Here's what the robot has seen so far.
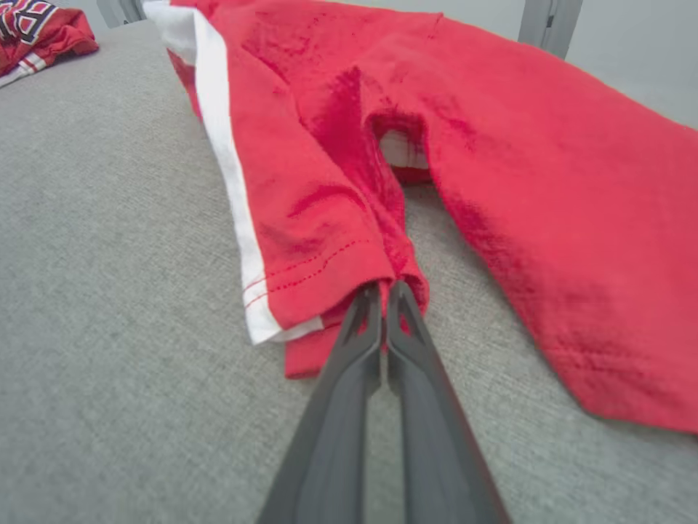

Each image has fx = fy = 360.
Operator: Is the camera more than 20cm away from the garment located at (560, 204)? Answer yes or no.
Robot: No.
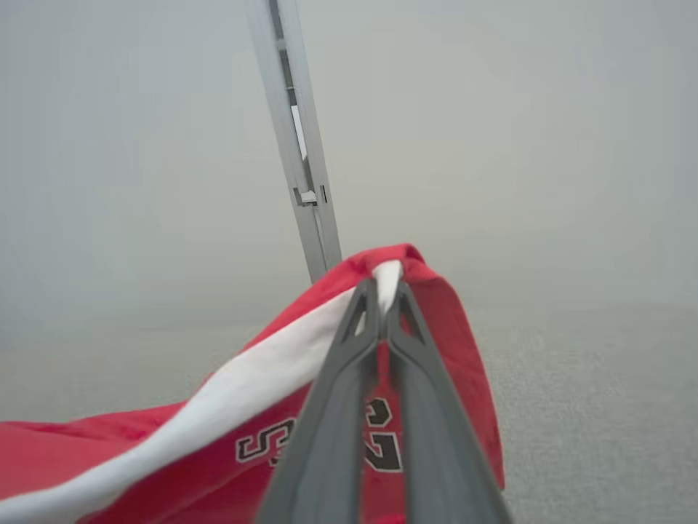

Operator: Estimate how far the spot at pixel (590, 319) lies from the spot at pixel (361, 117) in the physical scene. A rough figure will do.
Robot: 47cm.
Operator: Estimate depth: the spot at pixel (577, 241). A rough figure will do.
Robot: 65cm.
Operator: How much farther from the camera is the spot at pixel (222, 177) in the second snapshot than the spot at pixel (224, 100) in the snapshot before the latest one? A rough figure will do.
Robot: 59cm.
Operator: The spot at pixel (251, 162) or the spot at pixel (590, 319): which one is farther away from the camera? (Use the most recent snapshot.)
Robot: The spot at pixel (251, 162).
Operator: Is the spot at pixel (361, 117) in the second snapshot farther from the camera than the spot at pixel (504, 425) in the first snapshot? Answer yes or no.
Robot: Yes.
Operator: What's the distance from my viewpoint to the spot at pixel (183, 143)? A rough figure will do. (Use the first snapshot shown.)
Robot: 22cm.
